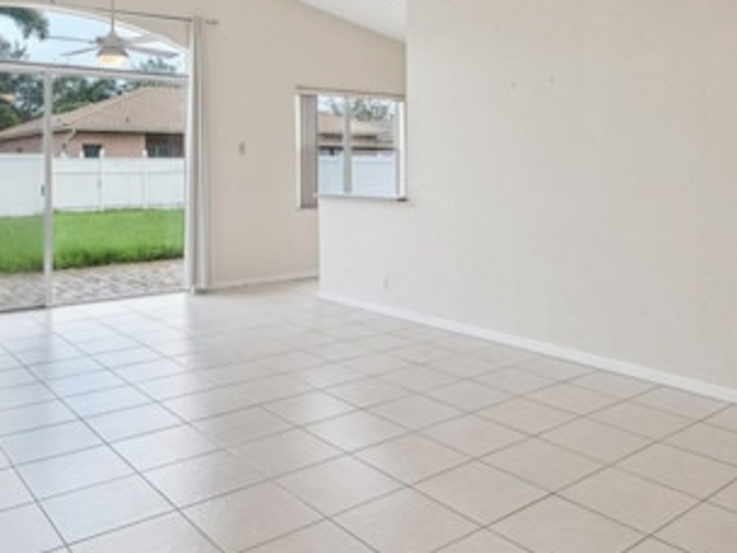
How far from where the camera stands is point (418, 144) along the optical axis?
18.8 ft

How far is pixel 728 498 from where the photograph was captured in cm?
299

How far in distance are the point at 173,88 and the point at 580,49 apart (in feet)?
14.6

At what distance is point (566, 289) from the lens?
484cm

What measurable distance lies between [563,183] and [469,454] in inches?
83.7

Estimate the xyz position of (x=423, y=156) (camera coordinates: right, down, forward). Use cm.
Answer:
(44, -98, 571)

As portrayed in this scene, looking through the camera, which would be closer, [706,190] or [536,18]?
[706,190]

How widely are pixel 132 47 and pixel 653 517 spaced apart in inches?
205

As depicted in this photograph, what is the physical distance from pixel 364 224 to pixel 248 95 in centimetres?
229

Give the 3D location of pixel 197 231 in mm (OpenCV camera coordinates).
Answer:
(-1758, -487, 7354)

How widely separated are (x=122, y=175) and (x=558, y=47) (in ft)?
15.3

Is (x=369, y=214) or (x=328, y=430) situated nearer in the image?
(x=328, y=430)

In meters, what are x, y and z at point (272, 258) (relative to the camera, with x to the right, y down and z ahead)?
(-1.08, -0.24, 8.13)

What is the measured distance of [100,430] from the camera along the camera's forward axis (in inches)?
147

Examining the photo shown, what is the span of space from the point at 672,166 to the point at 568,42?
3.58 feet

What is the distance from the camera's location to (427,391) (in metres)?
4.32

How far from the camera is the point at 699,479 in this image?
3162 mm

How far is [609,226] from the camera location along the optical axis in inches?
178

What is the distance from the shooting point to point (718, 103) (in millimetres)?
3894

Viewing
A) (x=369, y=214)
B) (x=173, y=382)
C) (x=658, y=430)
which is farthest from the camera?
(x=369, y=214)

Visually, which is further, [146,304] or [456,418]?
[146,304]

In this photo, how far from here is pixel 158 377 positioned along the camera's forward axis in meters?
4.63

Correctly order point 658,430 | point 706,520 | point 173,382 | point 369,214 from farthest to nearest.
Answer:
point 369,214, point 173,382, point 658,430, point 706,520
